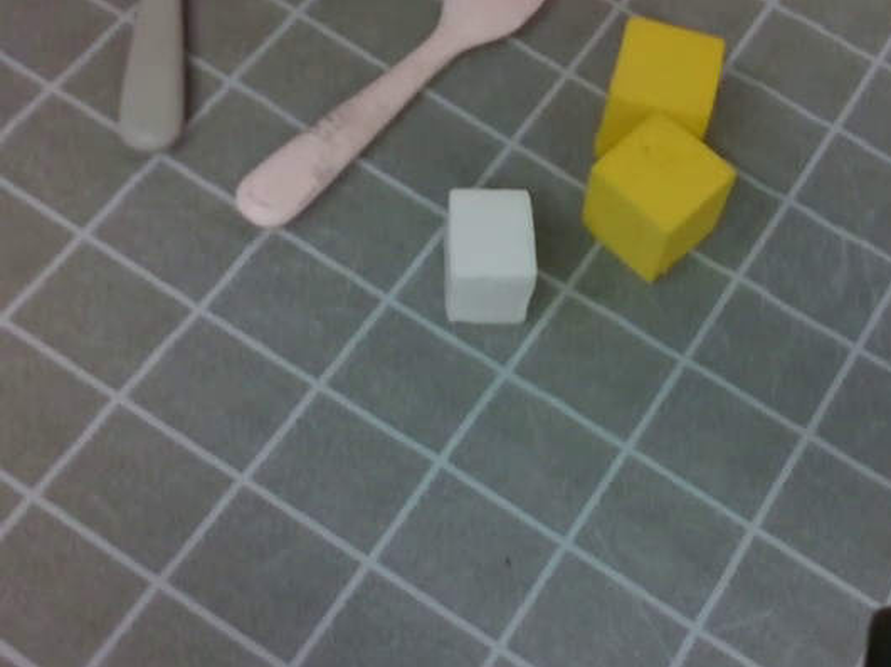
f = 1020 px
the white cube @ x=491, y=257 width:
1.1 inches
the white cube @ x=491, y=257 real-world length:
1.8 inches
